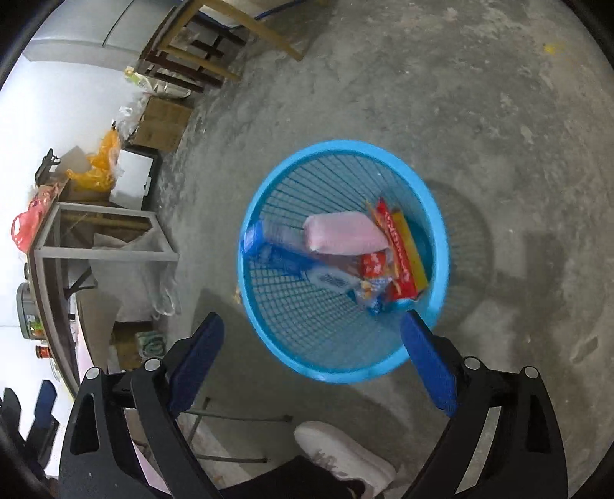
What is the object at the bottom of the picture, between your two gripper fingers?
A white shoe
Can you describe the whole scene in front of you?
You are looking down at a grey concrete floor with a round blue basket holding a few colourful packaged items. Off to the left are a metal-framed table, cardboard and plastic bags, with wooden furniture legs near the top. Your dark gripper fingers reach in from the bottom, and someone's shoe is visible between them.
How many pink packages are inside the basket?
There is one pink package in the basket.
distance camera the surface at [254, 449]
23.9 inches.
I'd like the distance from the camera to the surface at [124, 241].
44.2 inches.
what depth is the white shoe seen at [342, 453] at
14.4 inches.
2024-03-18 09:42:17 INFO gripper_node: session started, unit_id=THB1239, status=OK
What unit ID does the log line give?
THB1239
